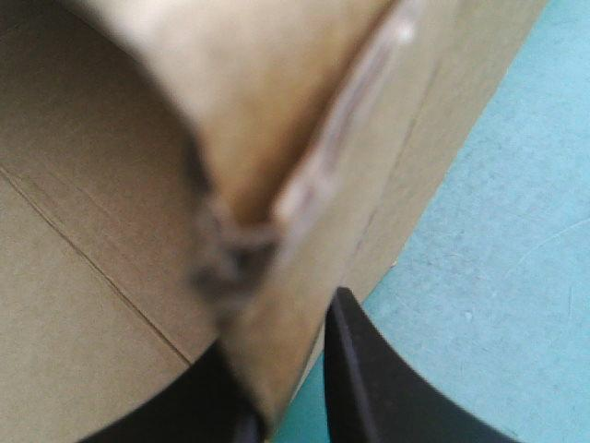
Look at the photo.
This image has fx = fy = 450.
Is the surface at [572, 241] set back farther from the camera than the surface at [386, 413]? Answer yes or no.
Yes

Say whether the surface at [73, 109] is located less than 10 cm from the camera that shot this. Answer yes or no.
No

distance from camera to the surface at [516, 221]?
Around 22.4 cm

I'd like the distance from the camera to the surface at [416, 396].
Around 7.2 cm

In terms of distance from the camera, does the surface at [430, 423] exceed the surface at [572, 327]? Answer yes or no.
No

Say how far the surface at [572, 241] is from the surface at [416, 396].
Around 18.5 cm

